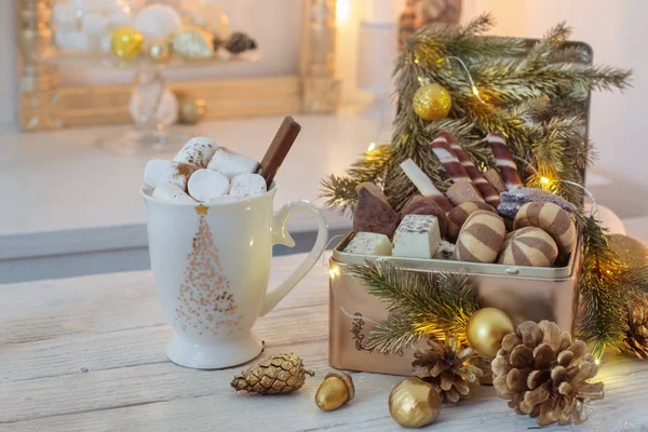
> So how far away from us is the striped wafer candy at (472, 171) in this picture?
roughly 0.884 m
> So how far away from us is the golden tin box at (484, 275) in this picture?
roughly 0.750 m
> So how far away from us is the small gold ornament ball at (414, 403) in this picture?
roughly 0.716 m
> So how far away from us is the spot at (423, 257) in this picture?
roughly 0.764 m
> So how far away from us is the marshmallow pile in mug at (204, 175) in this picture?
roughly 0.775 m
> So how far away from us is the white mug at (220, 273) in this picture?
roughly 0.771 m
